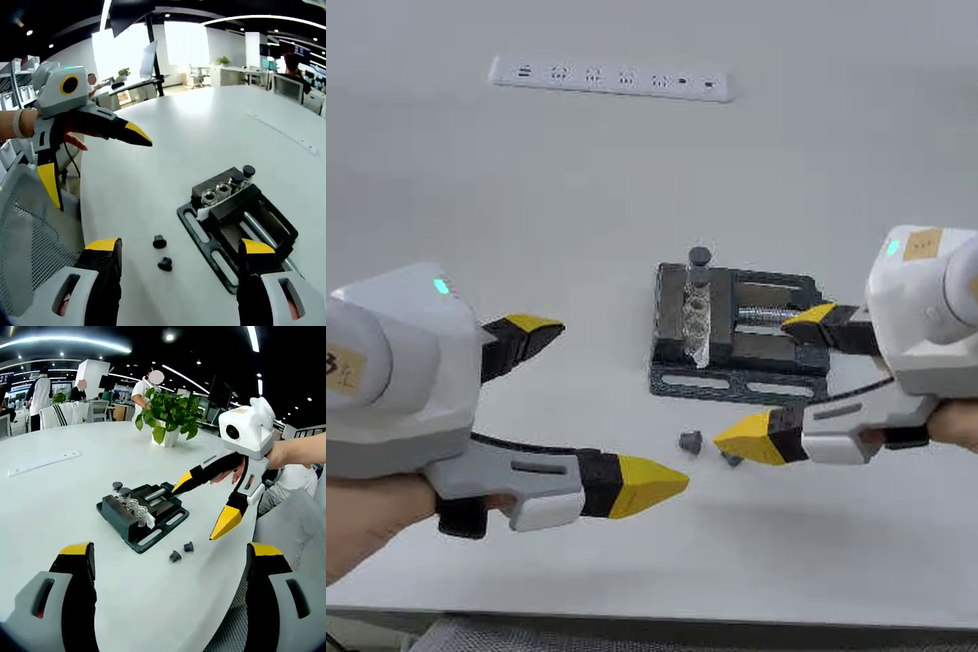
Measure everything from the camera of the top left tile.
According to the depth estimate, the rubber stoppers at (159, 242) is 16.7 centimeters from the camera.
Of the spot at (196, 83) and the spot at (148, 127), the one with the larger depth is the spot at (196, 83).
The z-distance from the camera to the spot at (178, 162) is 29.9 centimeters.
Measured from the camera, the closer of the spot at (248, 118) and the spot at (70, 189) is the spot at (248, 118).
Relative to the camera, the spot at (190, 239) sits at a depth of 17.4 centimeters.
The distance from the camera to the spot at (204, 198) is 16.5 centimeters.
